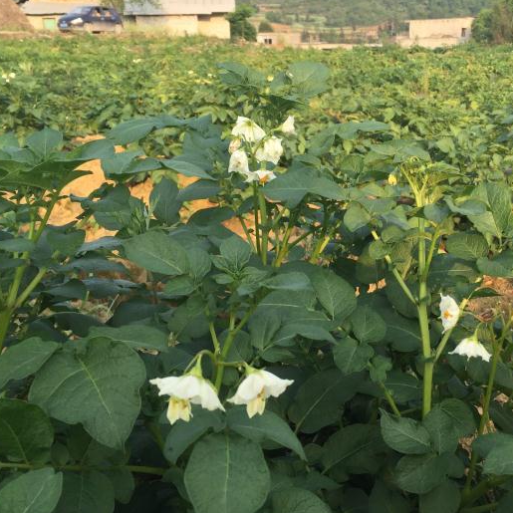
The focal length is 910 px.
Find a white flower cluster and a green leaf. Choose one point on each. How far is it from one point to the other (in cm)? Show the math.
White flower cluster: at (208, 392), depth ~ 42.5 cm
Green leaf: at (93, 388), depth ~ 42.8 cm
Gap in the image plane ~ 5.5 cm
Depth gap = 42.8 - 42.5 = 0.3 cm
Total distance = sqrt(gap in the image plane**2 + depth gap**2) = sqrt(5.5**2 + 0.3**2) = 5.5 cm
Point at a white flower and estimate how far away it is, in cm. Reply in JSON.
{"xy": [187, 395], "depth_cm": 42.4}
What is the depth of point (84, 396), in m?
0.428
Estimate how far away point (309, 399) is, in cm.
44.2
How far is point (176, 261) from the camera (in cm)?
43.3
